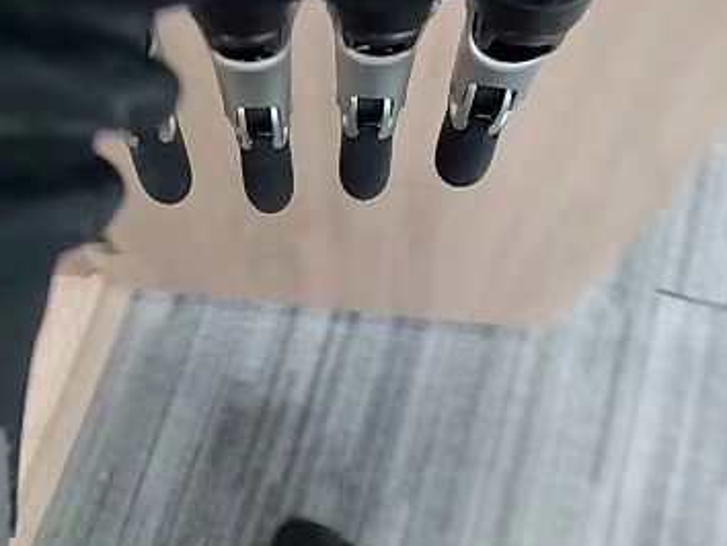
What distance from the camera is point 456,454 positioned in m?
0.65

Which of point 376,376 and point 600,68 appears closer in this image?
point 600,68

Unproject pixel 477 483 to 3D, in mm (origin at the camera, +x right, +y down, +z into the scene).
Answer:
(107, 202, 637)

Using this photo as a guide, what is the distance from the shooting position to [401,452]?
64.1 cm

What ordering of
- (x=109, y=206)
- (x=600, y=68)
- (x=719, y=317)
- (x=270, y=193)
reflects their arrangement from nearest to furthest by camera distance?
1. (x=109, y=206)
2. (x=270, y=193)
3. (x=600, y=68)
4. (x=719, y=317)

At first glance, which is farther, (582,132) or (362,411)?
(362,411)

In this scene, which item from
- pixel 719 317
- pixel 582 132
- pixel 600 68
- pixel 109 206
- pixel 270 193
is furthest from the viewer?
pixel 719 317

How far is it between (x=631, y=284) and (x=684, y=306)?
5.4 cm

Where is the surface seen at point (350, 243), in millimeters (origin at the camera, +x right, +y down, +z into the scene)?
(-12, -24, 530)

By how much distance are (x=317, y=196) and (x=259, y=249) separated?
11.3cm

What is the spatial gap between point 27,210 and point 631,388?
27.69 inches

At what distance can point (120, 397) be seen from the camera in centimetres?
63.3

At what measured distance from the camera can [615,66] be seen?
0.32m

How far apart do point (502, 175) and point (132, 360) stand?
42.1 centimetres

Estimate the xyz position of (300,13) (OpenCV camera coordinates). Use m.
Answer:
(-0.029, -0.116, 0.304)

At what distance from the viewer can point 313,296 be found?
2.134 feet

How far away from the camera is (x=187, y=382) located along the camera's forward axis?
645 mm

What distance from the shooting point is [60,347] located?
0.57 metres

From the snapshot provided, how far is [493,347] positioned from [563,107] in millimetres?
370

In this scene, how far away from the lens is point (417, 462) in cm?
63.9

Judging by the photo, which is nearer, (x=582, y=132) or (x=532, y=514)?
(x=582, y=132)

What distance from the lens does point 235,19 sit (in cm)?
10.7

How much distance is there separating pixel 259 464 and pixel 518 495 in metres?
0.25
